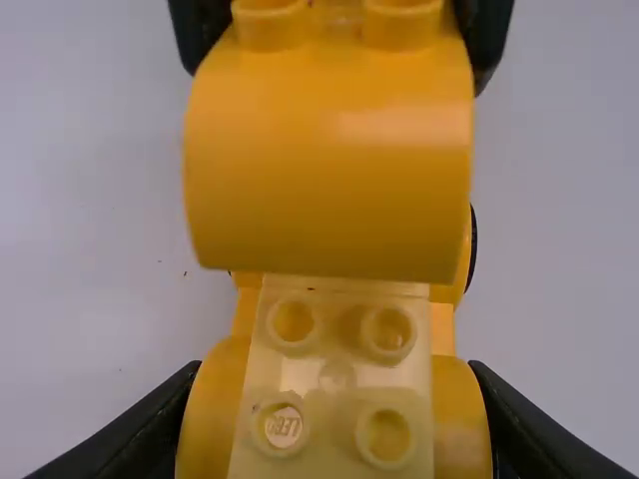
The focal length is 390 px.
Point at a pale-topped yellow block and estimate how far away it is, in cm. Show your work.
Position in the image: (333, 376)
Endpoints: (245, 376), (431, 376)
Span in pixels = 431 - 245 = 186 px
True span ≈ 3.1 cm
Distance from the camera = focal length × true span / span in pixels = 390 × 3.1 / 186 = 6.5 cm
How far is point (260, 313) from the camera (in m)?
0.068
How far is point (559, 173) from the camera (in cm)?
13.4
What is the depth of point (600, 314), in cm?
11.1
